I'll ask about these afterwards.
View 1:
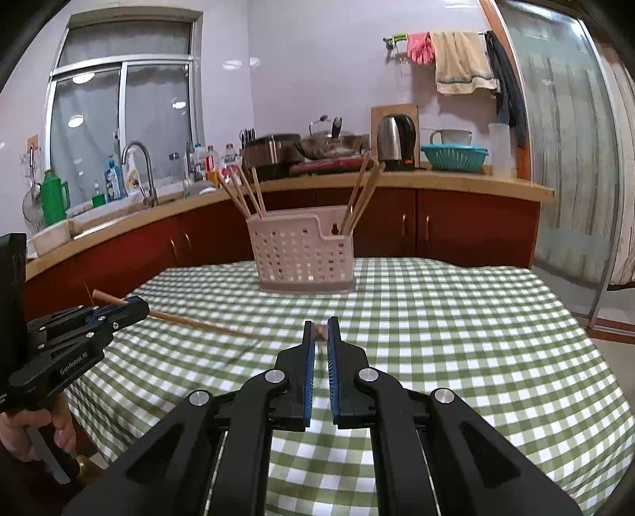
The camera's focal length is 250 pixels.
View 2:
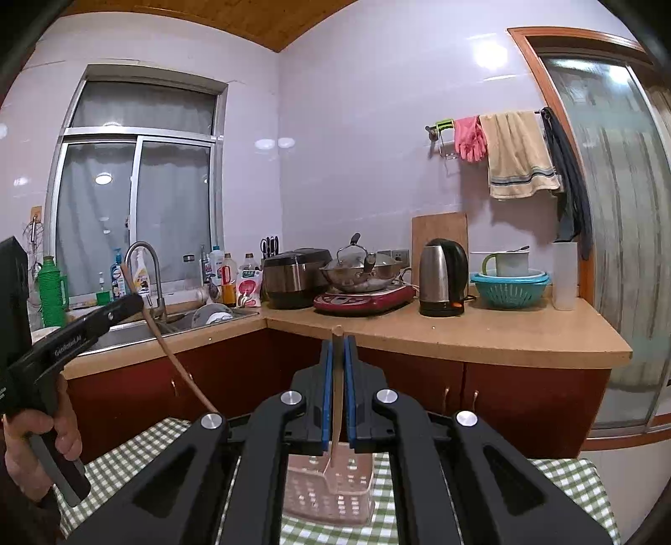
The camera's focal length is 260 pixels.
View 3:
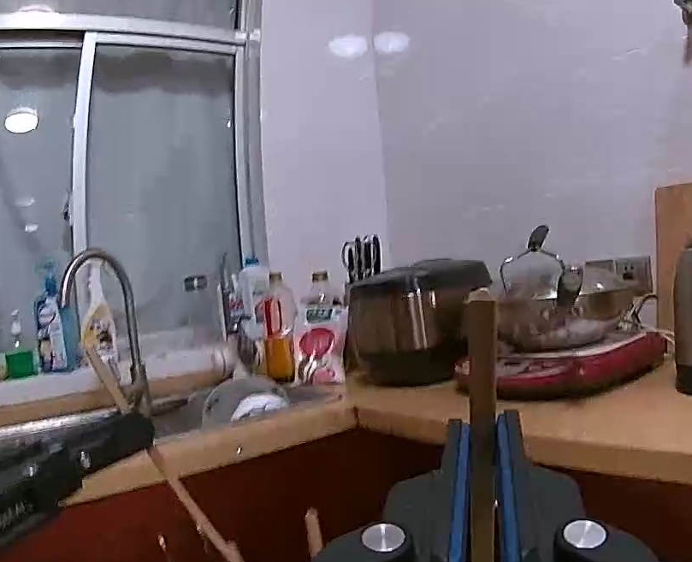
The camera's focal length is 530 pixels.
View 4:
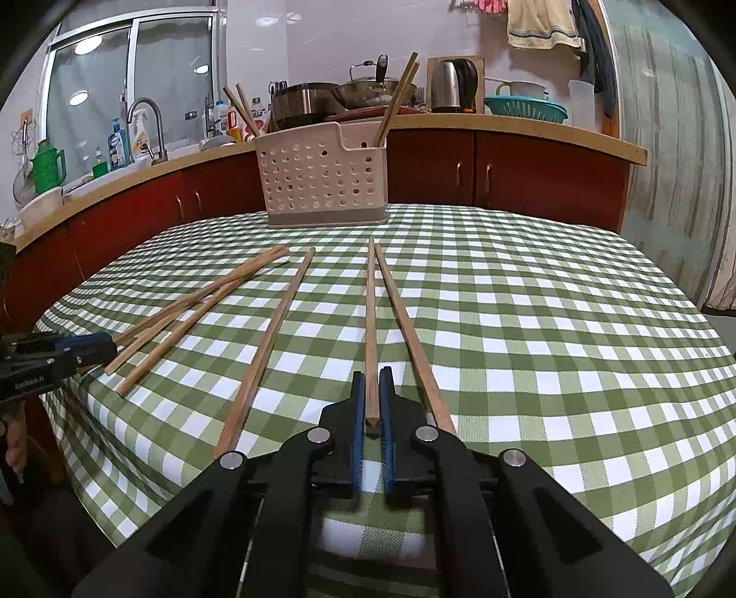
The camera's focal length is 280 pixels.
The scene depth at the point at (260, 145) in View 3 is 154.8 cm.
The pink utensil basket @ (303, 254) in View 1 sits 41.7 cm from the camera.
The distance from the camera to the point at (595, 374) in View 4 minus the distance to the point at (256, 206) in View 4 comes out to -79.4 cm.
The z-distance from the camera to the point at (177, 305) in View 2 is 114.9 cm.
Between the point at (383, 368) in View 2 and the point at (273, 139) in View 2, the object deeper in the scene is the point at (273, 139) in View 2.
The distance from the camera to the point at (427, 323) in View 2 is 68.0 cm.
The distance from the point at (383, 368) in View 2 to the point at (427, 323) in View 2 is 17.3 cm.
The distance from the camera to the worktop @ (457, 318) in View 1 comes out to 31.7 cm.
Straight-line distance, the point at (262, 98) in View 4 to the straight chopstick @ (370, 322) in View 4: 148.0 cm.
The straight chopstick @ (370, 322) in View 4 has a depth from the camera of 17.6 cm.
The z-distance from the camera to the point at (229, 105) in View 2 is 134.0 cm.
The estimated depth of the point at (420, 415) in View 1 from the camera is 5.8 cm.
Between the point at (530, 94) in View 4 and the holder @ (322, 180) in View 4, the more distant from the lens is the point at (530, 94) in View 4.
